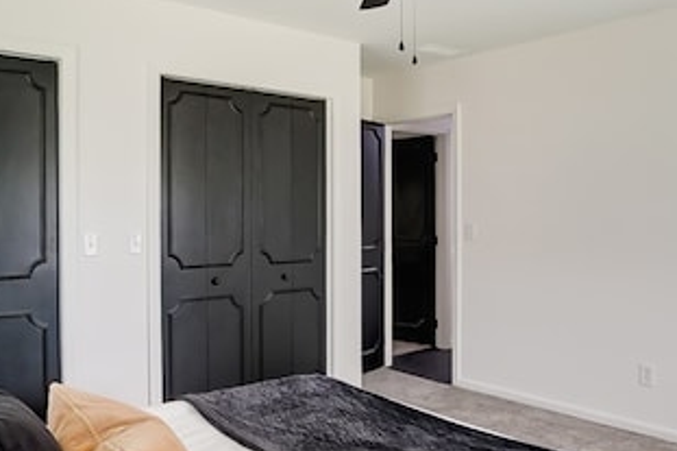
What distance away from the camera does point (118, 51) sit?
3304 millimetres

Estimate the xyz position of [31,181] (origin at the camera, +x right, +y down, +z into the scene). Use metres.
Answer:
(-1.50, -0.21, 3.05)

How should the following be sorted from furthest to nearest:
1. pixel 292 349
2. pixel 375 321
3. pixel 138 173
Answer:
pixel 375 321 → pixel 292 349 → pixel 138 173

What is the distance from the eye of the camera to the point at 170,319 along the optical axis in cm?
354

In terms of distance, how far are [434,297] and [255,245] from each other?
2.68 metres

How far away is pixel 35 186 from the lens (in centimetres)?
306

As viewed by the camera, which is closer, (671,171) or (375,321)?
(671,171)

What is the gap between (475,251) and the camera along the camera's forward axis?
4.63m

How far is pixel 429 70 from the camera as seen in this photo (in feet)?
16.1

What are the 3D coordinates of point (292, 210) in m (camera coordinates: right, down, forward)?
(-0.30, -0.10, 4.07)

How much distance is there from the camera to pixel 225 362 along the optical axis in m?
3.77

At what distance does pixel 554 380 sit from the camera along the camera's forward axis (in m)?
4.16

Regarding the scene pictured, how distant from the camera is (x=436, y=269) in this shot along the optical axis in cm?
607

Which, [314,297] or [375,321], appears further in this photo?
[375,321]

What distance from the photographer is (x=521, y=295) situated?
4.35m

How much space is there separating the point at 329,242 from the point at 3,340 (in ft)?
6.70

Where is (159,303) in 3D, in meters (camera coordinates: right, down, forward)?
(-0.99, 0.43, 3.45)

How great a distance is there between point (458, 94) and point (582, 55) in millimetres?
973

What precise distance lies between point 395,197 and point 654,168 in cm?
289

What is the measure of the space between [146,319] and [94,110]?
114 centimetres

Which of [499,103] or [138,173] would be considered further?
[499,103]

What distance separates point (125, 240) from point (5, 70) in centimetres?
100

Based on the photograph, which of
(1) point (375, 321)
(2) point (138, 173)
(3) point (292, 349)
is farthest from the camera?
(1) point (375, 321)
